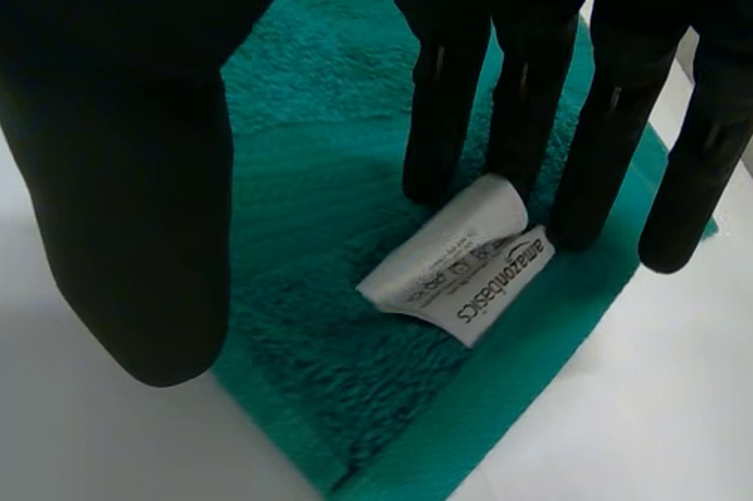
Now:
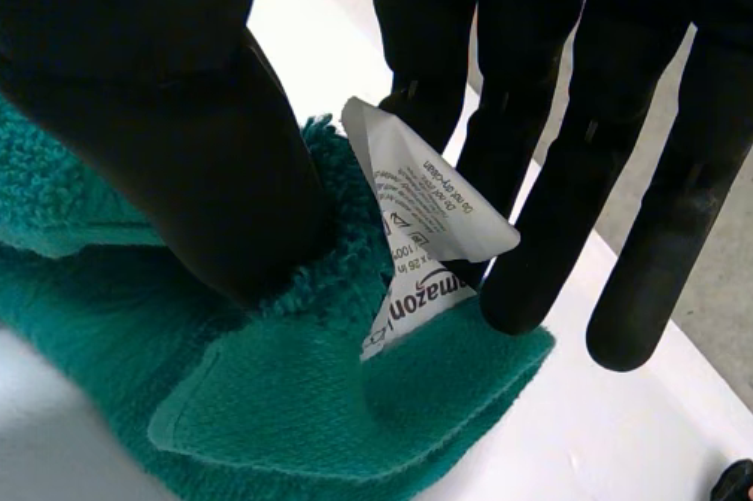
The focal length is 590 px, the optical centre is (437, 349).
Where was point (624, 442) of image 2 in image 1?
out of view
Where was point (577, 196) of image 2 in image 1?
moved
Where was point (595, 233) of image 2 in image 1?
out of view
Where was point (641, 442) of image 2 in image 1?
out of view
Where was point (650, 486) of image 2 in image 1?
out of view
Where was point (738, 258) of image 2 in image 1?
out of view
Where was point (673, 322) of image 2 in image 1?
out of view
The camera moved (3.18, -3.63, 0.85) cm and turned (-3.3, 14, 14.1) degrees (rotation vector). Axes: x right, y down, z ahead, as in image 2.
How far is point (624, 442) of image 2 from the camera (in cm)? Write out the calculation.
In image 1: out of view, so can't triangulate
Depth ~ 33.6 cm
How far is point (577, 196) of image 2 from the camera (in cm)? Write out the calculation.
In image 1: it moved, so can't triangulate
Depth ~ 12.8 cm
